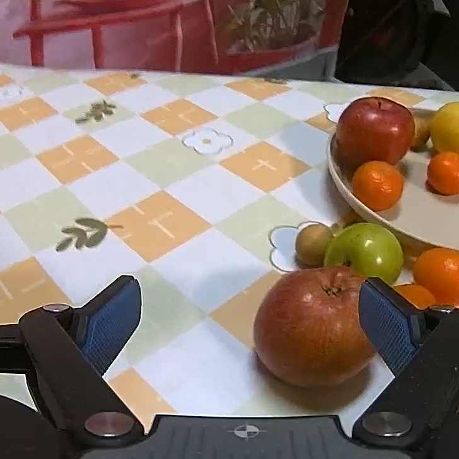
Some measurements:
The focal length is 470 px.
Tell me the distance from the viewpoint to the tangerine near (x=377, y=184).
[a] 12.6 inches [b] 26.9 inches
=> a
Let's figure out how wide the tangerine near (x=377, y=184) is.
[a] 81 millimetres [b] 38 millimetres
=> b
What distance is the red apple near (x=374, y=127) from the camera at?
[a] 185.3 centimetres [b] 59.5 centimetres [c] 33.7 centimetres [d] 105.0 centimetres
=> c
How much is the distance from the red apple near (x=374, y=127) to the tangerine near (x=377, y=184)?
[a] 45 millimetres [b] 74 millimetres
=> a
